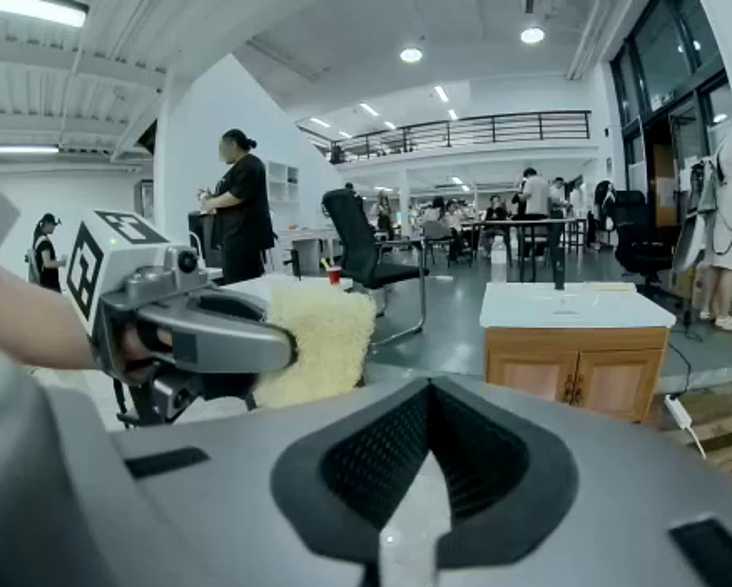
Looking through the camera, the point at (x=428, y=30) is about 4.05 metres away.
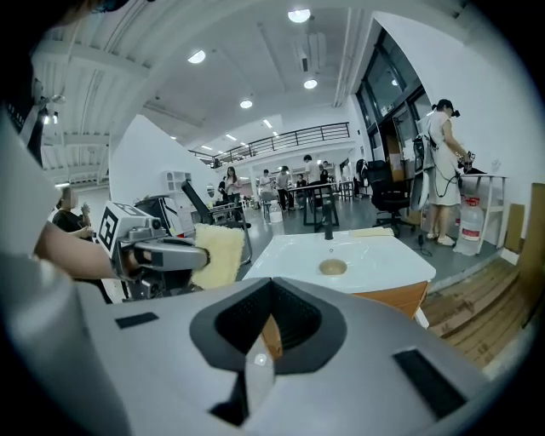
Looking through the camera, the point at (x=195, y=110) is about 4.92 metres away.
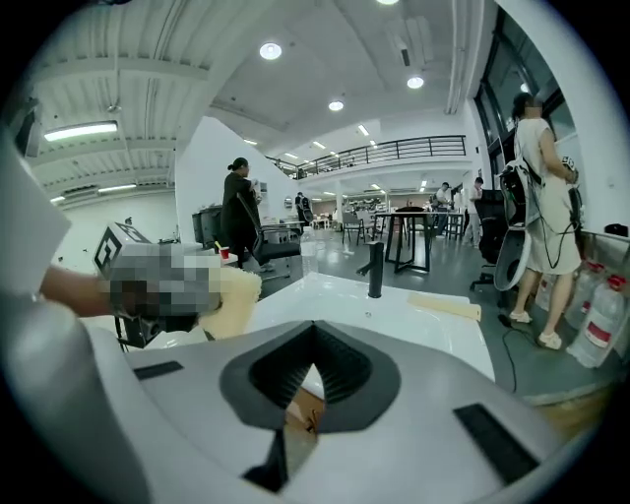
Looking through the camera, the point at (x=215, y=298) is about 0.15 metres away.
